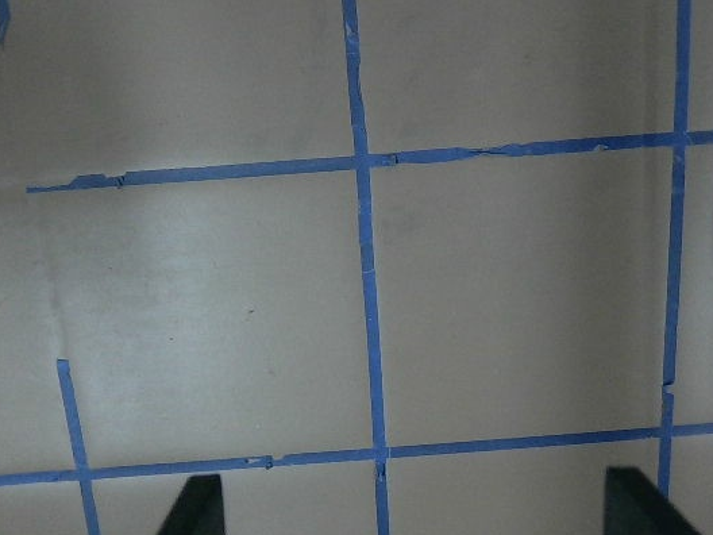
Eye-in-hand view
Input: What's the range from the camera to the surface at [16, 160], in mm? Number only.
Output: 462
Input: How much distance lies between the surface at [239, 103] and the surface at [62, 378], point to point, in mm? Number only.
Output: 262
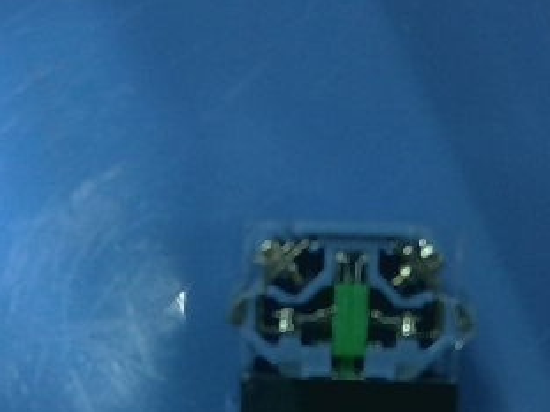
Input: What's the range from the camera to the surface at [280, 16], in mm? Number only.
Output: 150
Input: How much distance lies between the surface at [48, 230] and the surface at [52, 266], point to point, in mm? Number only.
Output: 7
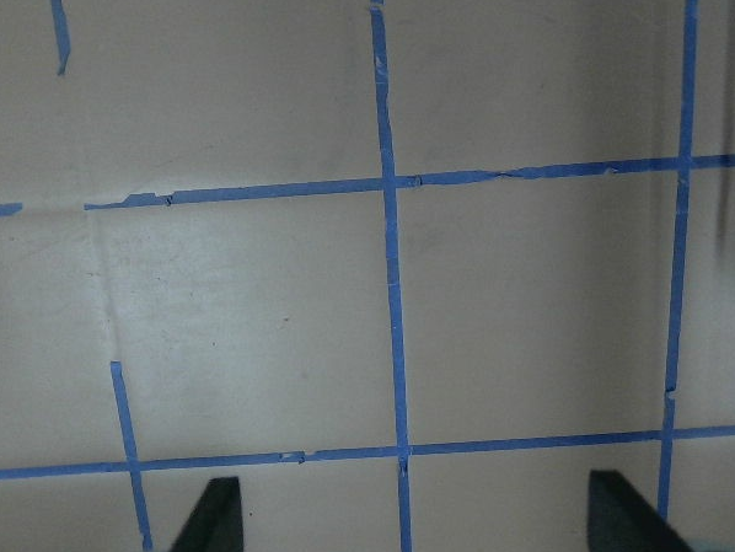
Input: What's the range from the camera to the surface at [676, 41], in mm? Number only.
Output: 433
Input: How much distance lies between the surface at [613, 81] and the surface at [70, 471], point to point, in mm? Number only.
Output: 578
